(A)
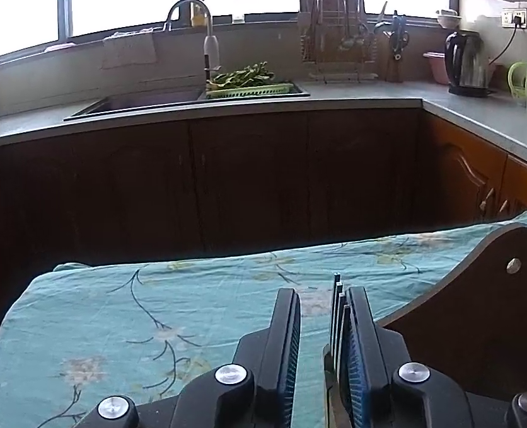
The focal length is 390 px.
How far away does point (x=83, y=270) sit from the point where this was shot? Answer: 0.445 m, roughly.
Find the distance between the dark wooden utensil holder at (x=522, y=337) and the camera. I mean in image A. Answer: 0.132 m from the camera.
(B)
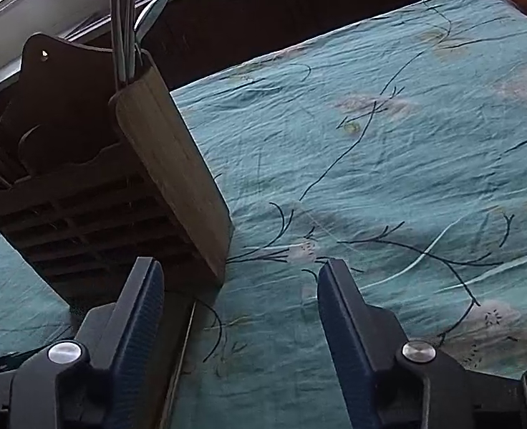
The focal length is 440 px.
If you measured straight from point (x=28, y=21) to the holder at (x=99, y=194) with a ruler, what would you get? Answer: Roughly 2.021 m in a straight line.
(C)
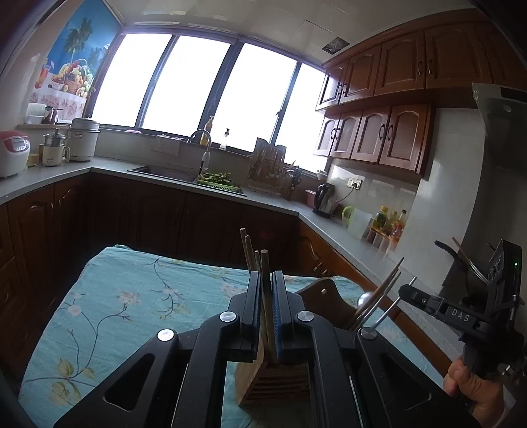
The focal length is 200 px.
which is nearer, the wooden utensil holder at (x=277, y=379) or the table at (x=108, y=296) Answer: The wooden utensil holder is in front.
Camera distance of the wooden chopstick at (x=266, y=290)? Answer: It's about 0.121 m away.
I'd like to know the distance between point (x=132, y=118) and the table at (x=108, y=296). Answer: 1.895 m or so.
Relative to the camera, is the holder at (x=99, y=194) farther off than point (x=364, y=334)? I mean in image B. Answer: Yes.
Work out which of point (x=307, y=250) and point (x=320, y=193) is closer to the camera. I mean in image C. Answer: The closer one is point (x=307, y=250).
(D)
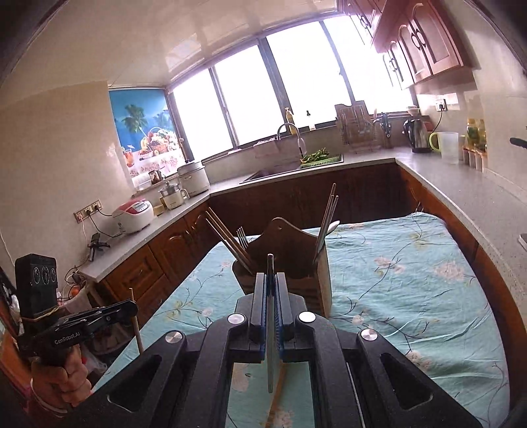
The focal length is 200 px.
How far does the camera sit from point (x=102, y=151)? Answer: It's 1.198 m away.
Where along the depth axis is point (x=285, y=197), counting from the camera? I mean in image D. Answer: Close to 1.425 m.
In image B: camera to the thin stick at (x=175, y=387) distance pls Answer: Depth: 0.238 m.
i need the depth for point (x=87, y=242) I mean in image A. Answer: Depth: 1.249 m.
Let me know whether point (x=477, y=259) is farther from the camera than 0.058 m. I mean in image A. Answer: Yes.
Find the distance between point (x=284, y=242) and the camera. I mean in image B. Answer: Estimated at 0.296 m.
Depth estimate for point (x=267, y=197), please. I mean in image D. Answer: Close to 1.474 m.
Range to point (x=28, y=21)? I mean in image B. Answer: Roughly 1.744 m from the viewpoint.
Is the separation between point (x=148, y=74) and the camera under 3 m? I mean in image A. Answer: Yes.
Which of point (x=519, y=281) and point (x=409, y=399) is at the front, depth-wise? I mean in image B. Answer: The nearer one is point (x=409, y=399).
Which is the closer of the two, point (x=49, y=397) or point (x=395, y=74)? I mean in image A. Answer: Point (x=49, y=397) is nearer.
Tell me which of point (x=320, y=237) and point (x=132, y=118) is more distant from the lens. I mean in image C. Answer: That's point (x=132, y=118).
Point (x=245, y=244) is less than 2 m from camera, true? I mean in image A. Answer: Yes.
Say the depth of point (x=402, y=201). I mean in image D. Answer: 1.059 m.
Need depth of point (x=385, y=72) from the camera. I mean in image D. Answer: Estimated at 1.179 m.
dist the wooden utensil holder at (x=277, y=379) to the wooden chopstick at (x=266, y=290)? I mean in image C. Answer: Just about 0.131 m.
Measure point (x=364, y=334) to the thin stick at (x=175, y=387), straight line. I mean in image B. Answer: approx 0.182 m
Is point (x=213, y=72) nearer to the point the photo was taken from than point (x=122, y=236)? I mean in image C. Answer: No.
